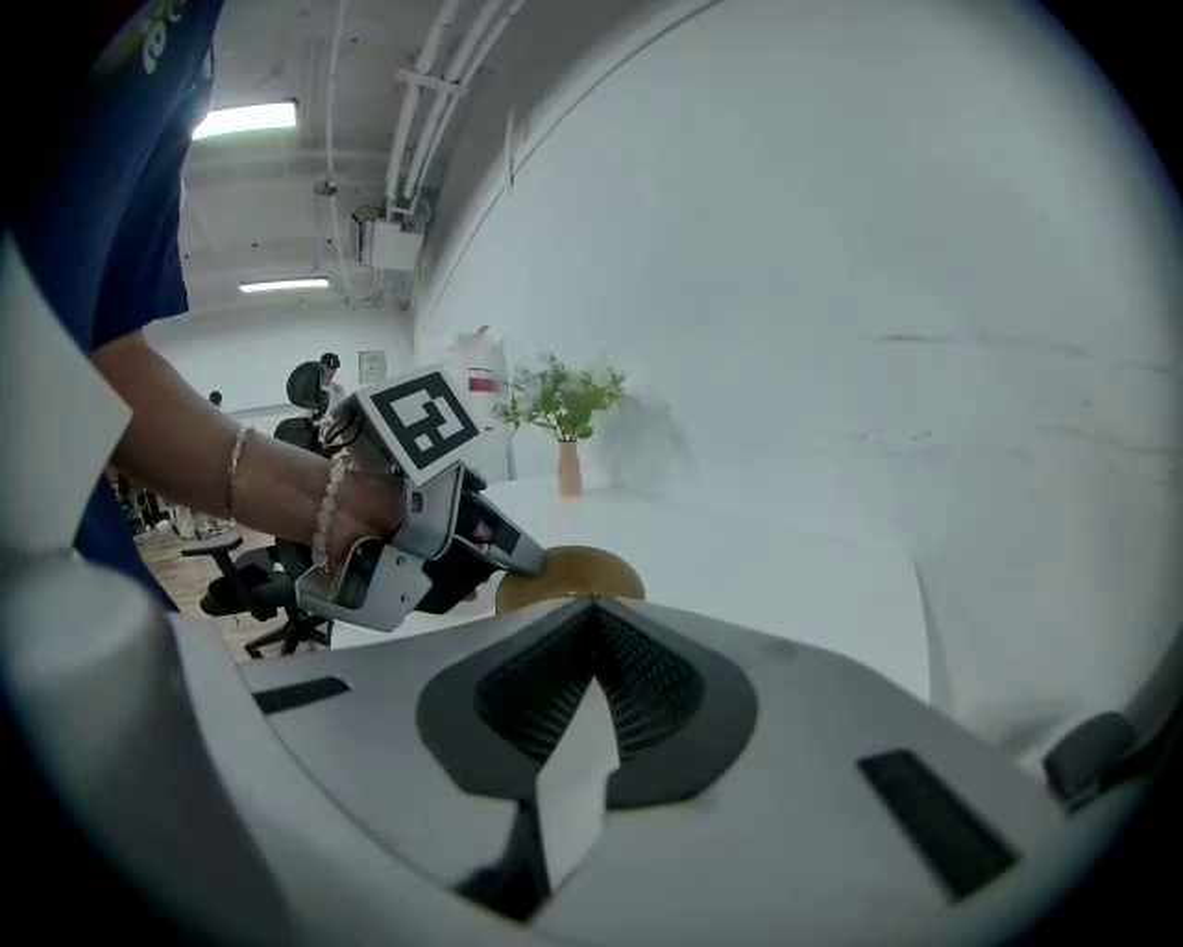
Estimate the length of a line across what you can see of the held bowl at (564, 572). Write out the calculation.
Actual size ≈ 11.6 cm
Edge pixels: (500, 584), (634, 569)
Size in the image = √((634 - 500)² + (584 - 569)²) = 135 px
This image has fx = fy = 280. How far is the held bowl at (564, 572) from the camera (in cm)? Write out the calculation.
Depth = focal length · actual size / size in the image = 280 · 11.6 / 135 = 24.1 cm
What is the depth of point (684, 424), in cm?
54.9
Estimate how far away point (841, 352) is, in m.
0.312
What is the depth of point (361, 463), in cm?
14.3
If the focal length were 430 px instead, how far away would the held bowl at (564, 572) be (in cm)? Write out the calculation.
Depth = focal length · actual size / size in the image = 430 · 11.6 / 135 = 36.9 cm
